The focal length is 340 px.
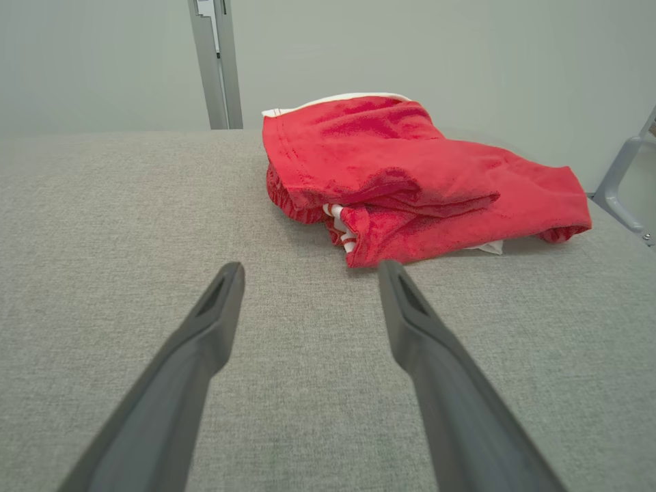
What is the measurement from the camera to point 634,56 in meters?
0.735

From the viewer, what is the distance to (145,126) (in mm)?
703

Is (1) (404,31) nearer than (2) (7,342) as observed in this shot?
No

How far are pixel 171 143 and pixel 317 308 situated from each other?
0.960 feet

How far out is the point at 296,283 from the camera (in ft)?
0.715

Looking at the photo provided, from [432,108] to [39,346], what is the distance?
0.807 meters

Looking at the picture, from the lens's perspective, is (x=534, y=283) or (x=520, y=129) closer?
(x=534, y=283)

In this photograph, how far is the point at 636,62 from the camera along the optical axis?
744mm

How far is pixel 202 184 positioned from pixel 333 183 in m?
0.149

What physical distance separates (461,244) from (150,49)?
2.273 ft

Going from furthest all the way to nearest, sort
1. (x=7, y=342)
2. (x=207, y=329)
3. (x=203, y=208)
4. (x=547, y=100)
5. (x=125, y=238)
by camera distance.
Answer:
1. (x=547, y=100)
2. (x=203, y=208)
3. (x=125, y=238)
4. (x=7, y=342)
5. (x=207, y=329)

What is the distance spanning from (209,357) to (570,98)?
0.975 m

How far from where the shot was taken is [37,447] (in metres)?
0.141

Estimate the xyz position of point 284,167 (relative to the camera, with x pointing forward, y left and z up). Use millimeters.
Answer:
(218, 28, 51)

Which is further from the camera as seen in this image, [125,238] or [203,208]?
[203,208]

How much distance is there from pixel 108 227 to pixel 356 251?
19.0 cm

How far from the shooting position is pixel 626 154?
870 mm

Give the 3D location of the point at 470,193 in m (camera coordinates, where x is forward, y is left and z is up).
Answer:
(0.229, -0.093, 0.034)

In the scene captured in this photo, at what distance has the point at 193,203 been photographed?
0.906ft

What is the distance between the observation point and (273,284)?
0.710ft

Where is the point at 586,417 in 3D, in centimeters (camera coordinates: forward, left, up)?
(17.6, -13.0, -8.6)

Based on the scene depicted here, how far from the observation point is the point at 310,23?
2.112 ft

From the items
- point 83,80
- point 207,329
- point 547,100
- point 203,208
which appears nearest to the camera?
point 207,329
